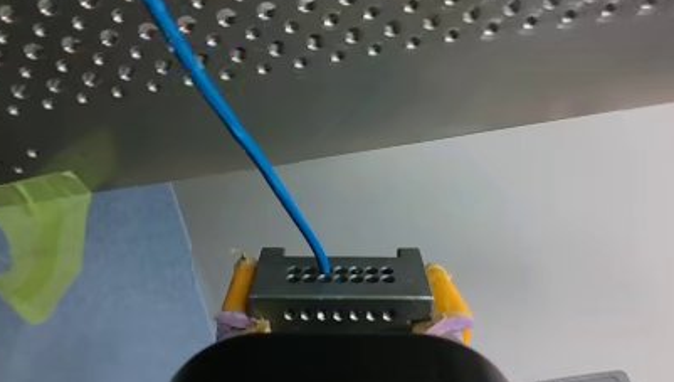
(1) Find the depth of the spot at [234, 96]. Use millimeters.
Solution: It's roughly 282 millimeters from the lens.
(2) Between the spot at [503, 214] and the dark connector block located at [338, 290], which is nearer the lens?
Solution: The dark connector block located at [338, 290].
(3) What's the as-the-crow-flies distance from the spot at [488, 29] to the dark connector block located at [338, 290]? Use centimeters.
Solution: That's roughly 20.1 centimeters.
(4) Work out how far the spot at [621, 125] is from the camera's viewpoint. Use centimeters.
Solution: Roughly 53.5 centimeters from the viewpoint.
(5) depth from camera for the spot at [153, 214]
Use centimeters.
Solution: Roughly 48.8 centimeters from the viewpoint.
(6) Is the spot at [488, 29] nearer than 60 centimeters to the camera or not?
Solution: Yes
